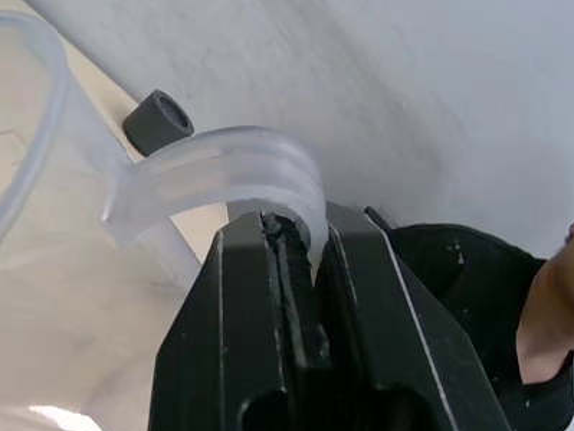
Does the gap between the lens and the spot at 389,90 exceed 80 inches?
No.
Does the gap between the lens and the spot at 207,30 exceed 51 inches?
No.
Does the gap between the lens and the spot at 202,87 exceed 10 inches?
Yes.
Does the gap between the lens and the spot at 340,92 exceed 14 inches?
Yes.
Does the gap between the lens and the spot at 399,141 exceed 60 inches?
No.
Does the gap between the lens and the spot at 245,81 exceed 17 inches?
Yes.
